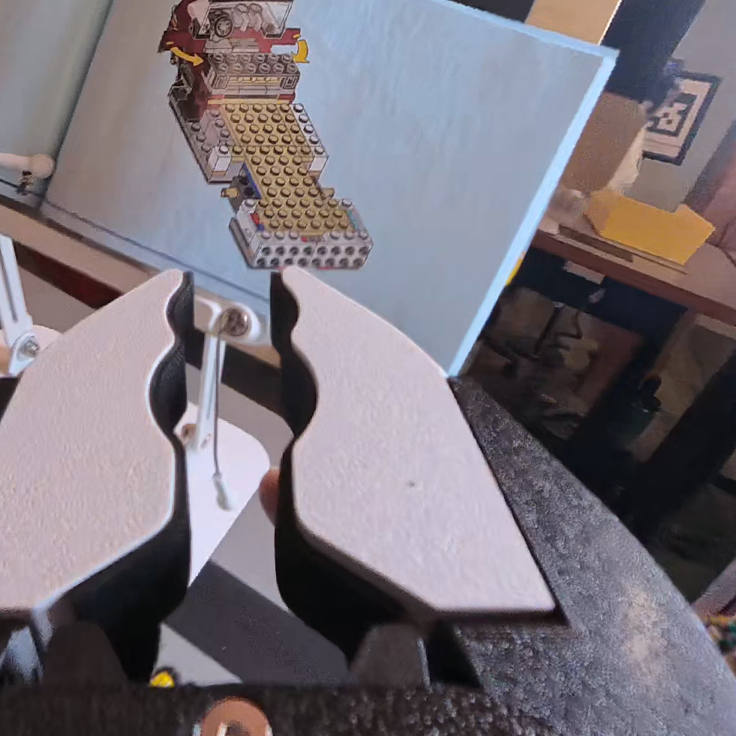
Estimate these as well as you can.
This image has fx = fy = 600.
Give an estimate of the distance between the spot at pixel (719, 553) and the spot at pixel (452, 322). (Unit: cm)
204.8 centimetres
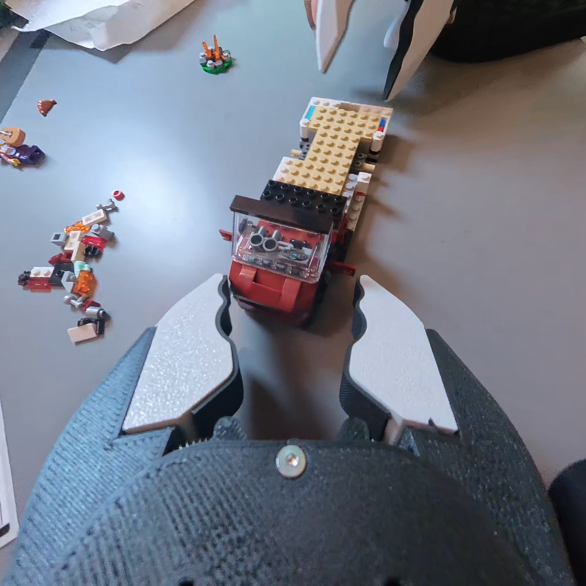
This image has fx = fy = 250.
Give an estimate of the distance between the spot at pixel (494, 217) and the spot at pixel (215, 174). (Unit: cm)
21.2 centimetres
